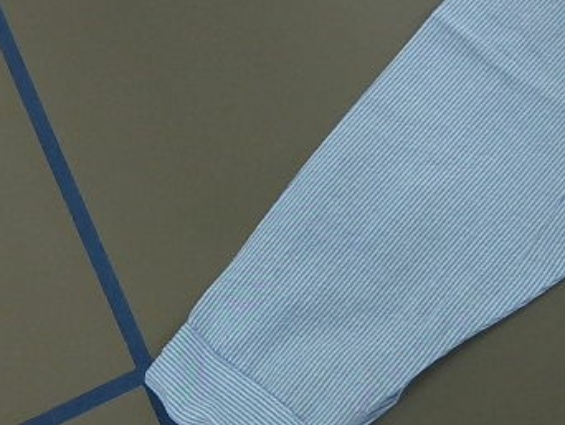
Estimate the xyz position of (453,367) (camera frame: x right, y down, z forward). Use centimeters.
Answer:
(9.9, 9.0, 44.0)

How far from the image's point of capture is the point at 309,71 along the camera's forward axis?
1.559 feet

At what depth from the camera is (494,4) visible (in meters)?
0.471

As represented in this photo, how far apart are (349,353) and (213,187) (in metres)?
0.127

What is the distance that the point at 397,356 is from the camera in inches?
17.17

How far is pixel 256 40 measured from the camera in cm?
48.1

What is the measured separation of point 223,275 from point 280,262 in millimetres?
34

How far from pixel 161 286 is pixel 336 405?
0.124m

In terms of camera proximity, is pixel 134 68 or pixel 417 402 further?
pixel 134 68

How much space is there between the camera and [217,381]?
0.442 m

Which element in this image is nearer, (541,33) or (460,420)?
(460,420)

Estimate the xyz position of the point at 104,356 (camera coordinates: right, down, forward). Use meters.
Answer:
(-0.102, 0.083, 0.457)

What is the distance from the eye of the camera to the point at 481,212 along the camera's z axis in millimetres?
451

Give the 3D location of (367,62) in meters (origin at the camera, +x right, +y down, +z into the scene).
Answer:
(0.053, -0.093, 0.473)

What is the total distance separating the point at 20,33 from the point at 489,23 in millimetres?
293

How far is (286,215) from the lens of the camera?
1.502 ft

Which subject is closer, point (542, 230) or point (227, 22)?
point (542, 230)

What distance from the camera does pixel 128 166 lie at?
47.4cm

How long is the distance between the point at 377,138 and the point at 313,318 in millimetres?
115

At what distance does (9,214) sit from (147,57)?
0.414ft

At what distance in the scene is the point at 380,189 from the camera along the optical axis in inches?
18.04
